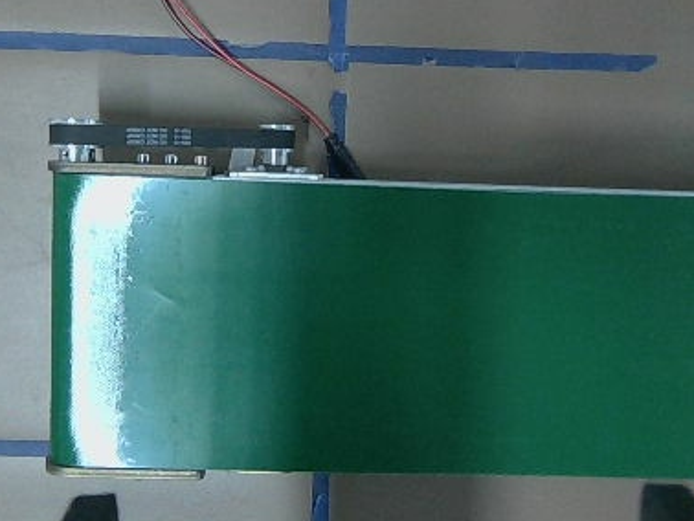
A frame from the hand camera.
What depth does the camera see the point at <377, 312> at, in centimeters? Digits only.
43.6
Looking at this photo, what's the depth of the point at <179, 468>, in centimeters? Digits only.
44.1
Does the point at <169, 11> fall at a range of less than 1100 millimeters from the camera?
yes
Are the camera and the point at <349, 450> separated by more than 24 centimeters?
yes
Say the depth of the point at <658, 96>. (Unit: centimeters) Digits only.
50.5
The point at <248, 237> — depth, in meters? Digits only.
0.424
